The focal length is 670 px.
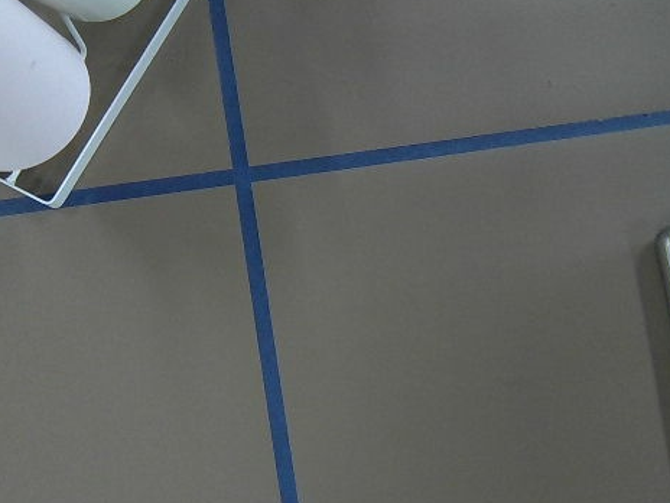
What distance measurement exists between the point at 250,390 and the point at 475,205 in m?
0.18

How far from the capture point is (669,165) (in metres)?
0.44

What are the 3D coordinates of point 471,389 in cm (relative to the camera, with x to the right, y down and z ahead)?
(8.4, 8.5, 41.3)

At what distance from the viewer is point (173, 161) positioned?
1.365ft

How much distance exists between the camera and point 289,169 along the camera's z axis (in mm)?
421

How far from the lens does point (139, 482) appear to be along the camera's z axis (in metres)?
0.39

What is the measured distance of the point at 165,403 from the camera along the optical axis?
39.9 cm

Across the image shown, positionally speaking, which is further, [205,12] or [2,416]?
[205,12]

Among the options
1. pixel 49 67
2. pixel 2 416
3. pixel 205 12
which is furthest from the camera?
pixel 205 12

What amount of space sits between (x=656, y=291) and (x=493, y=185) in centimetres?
12.5

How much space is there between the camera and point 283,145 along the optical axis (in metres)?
0.42

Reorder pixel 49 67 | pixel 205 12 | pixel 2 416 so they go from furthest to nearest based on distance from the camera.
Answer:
pixel 205 12 > pixel 2 416 > pixel 49 67

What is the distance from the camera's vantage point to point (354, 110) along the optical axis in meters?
0.43

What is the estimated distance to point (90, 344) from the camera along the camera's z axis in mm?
400

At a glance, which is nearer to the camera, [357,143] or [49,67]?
[49,67]

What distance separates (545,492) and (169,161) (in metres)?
0.31

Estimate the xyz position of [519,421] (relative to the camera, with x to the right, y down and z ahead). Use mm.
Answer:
(114, 105, 413)

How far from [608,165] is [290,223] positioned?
0.688ft

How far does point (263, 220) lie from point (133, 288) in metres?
0.09

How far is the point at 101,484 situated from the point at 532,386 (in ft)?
0.87

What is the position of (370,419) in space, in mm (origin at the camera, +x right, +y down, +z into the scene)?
(22, 102, 407)

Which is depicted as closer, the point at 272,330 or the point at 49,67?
the point at 49,67

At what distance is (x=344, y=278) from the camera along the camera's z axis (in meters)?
0.41
